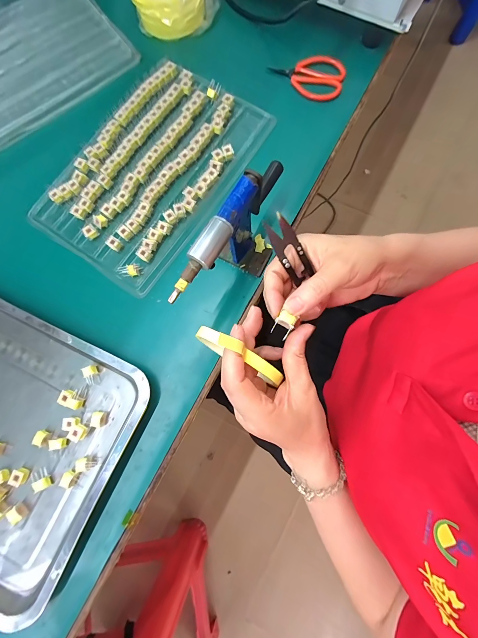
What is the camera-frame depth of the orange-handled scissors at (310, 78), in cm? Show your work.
Opposite edges: (268, 68), (346, 73)
True span across the line of sight ≈ 11.9 cm
Span in pixels = sqrt((346 - 268)^2 + (73 - 68)^2) = 78 px
Focal length ≈ 280 px
Depth = focal length * true span / span in pixels = 280 * 11.9 / 78 = 42.7 cm
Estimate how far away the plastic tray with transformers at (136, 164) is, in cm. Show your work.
Opposite edges: (228, 91), (84, 259)
True span across the line of sight ≈ 31.3 cm
Span in pixels = sqrt((228 - 84)^2 + (259 - 91)^2) = 221 px
Depth = focal length * true span / span in pixels = 280 * 31.3 / 221 = 39.7 cm
